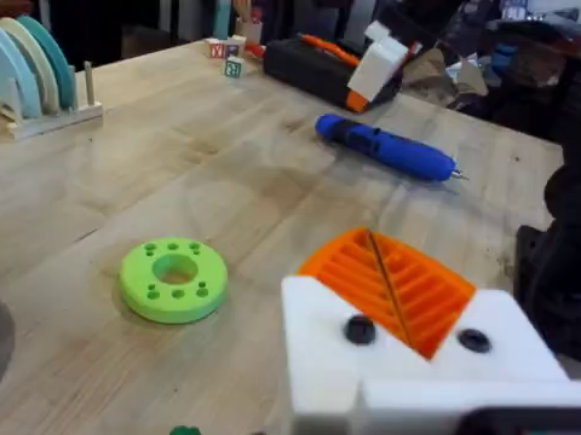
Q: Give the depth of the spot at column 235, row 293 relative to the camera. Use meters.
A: Approx. 0.385 m.
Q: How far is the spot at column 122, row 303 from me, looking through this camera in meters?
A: Approx. 0.348 m.
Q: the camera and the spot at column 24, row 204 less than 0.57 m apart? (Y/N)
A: Y.
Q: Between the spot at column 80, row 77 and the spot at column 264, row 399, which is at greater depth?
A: The spot at column 80, row 77.
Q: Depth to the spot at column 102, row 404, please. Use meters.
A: Approx. 0.279 m.
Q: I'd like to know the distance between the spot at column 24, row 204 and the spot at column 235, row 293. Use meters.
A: Approx. 0.230 m.
